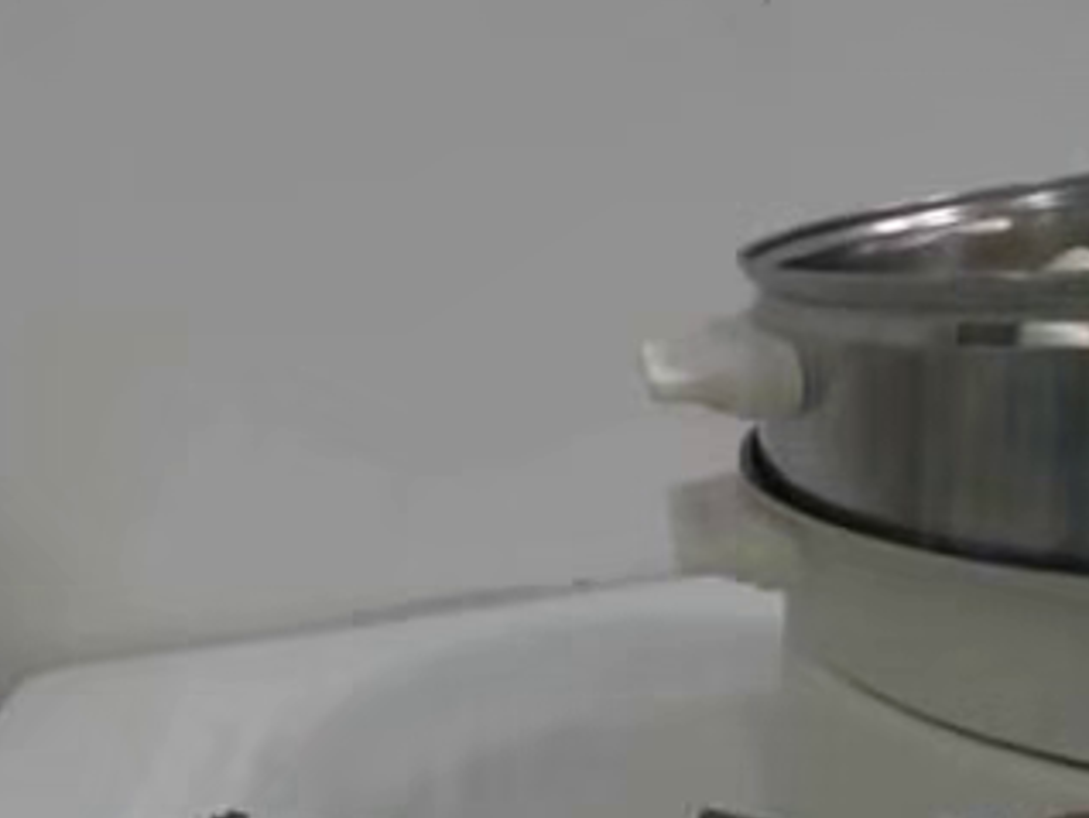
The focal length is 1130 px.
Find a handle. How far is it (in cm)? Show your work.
Position in the image: (724, 367)
Endpoints: (642, 367), (803, 367)
Size in pixels = 803 - 642 = 161 px
Physical size ≈ 5.0 cm
Depth = focal length × physical size / size in pixels = 1130 × 5.0 / 161 = 35.1 cm
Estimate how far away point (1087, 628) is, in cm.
27.6
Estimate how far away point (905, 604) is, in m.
0.315
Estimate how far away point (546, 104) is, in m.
0.619
